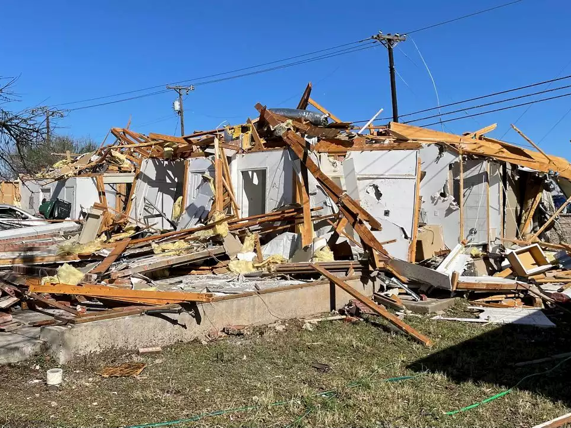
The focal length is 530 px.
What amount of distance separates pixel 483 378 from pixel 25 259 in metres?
7.76

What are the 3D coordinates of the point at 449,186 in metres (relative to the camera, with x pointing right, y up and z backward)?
(4.28, 0.71, -13.74)

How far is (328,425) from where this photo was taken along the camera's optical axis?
434 cm

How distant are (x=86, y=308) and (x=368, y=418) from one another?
14.0 feet

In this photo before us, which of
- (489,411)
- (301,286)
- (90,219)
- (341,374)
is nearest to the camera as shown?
(489,411)

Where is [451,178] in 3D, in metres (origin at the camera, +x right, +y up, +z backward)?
(4.34, 0.92, -13.75)

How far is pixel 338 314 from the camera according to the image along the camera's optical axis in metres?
8.47

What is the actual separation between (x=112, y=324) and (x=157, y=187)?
10295mm

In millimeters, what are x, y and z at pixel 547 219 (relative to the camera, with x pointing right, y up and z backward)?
(7730, -174, -15576)

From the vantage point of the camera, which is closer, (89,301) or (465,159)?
(89,301)

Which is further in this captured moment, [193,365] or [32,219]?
[32,219]

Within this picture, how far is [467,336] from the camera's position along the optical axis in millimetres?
7305

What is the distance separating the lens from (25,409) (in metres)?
4.54

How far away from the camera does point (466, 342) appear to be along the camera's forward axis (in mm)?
7007

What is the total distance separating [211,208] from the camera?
12.8m

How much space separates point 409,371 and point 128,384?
2996 mm

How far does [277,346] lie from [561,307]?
5.19m

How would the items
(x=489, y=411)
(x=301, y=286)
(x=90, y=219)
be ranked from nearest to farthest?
(x=489, y=411)
(x=301, y=286)
(x=90, y=219)

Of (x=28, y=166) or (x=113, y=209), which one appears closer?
(x=28, y=166)

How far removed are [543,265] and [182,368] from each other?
333 inches

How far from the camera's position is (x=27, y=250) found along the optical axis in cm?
1011

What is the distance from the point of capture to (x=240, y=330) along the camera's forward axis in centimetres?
717

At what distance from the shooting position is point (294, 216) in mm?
11378
